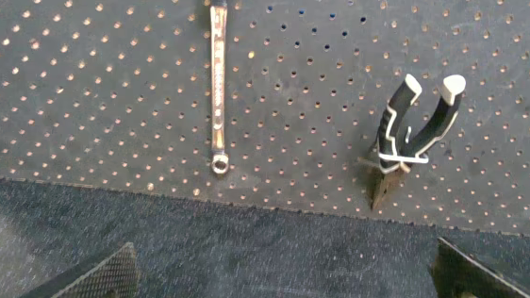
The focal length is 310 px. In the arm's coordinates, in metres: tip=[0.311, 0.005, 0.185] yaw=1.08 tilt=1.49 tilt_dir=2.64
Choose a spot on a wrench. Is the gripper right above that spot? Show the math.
Wrench: pixel (218, 79)
Going straight down, the gripper lands: below the image
Offset right in the image ≈ -0.065 m
Offset up in the image ≈ 0.200 m
Image right, in the arm's axes = (cos(yaw), sin(yaw)) = (cos(1.08), sin(1.08)) = (0.471, 0.882)
Image up, in the arm's axes = (-sin(yaw), cos(yaw)) = (-0.882, 0.471)
Move = offset right × image right + offset up × image up = -0.065 × (0.471, 0.882) + 0.200 × (-0.882, 0.471) = (-0.207, 0.037) m
New position = tip + move = (0.311, 0.005) + (-0.207, 0.037) = (0.104, 0.042) m
Distance to move = √((-0.207)² + 0.037²) = 0.210 m
Lined up (within 0.02 m)? 0.210 ≥ 0.02, so no
